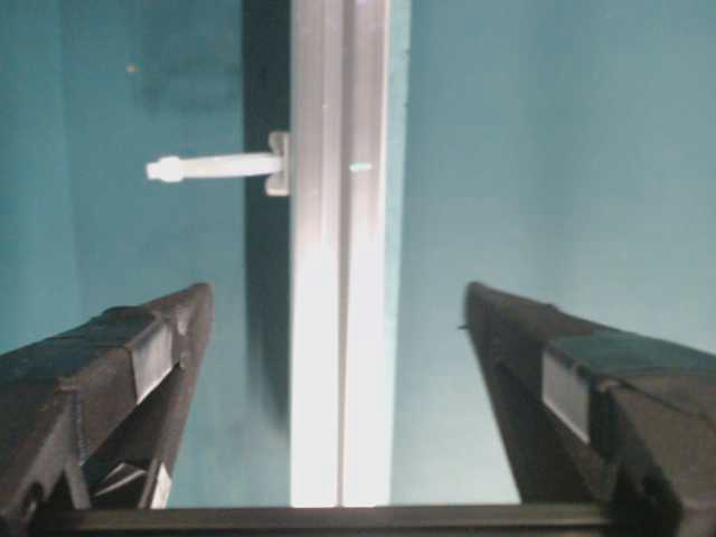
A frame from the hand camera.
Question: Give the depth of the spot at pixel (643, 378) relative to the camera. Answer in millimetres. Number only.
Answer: 86

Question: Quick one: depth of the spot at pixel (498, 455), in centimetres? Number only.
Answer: 30.4

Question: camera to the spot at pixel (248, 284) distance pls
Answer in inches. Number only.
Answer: 11.2

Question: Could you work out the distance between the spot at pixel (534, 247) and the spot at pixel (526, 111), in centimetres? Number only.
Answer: 5.4

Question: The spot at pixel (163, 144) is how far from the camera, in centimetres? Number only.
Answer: 27.4

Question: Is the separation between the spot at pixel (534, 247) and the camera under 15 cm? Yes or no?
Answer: No

